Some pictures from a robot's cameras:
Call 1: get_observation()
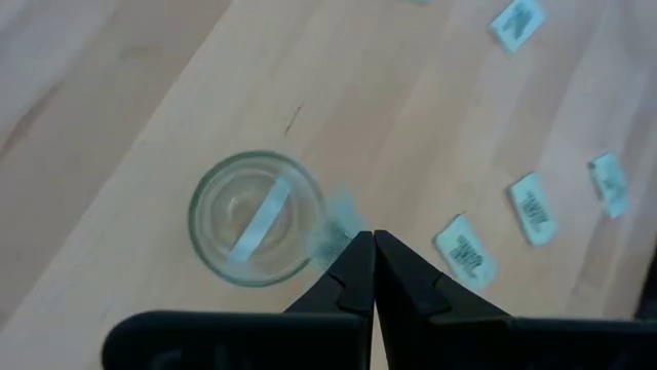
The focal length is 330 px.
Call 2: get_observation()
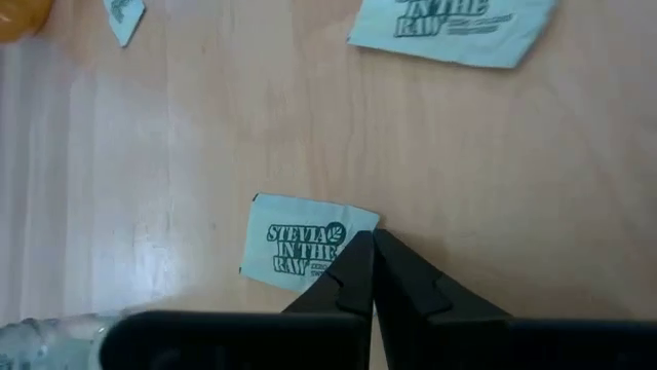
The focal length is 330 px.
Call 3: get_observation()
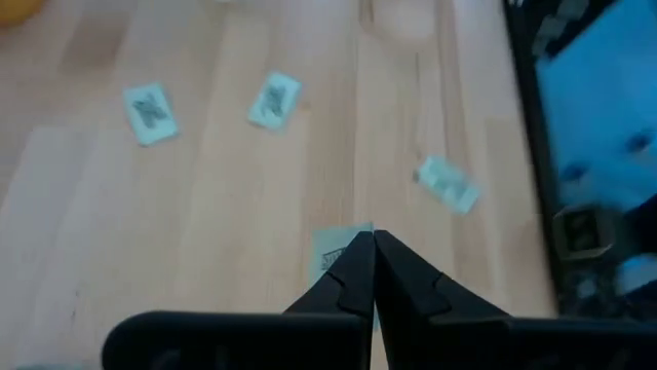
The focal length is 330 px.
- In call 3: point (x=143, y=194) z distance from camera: 280 mm
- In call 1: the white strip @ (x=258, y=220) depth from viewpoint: 216 mm
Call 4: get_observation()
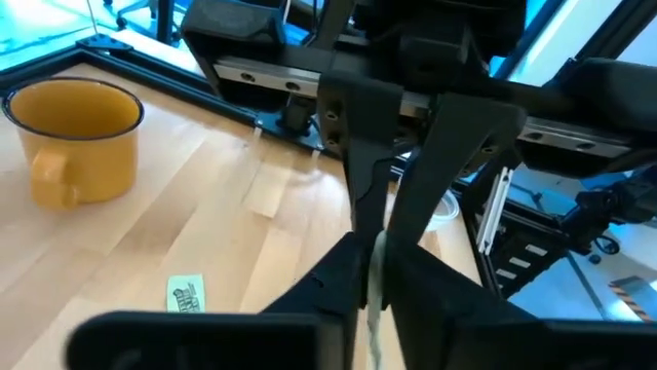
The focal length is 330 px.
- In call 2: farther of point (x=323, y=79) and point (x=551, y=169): point (x=323, y=79)
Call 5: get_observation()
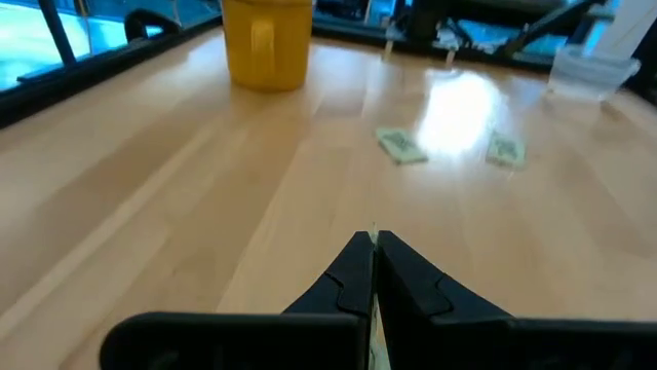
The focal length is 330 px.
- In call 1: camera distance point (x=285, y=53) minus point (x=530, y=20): -76 mm
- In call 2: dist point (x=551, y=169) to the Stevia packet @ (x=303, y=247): 78 mm
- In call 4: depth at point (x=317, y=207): 501 mm
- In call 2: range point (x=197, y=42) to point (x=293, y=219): 106 mm
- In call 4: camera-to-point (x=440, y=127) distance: 127 mm
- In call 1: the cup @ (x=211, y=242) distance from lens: 208 mm
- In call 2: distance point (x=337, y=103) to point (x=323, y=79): 11 mm
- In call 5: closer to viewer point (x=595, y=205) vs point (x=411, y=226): point (x=411, y=226)
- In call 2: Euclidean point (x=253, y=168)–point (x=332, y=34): 59 mm
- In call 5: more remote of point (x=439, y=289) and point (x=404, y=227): point (x=404, y=227)
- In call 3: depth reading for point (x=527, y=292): 304 mm
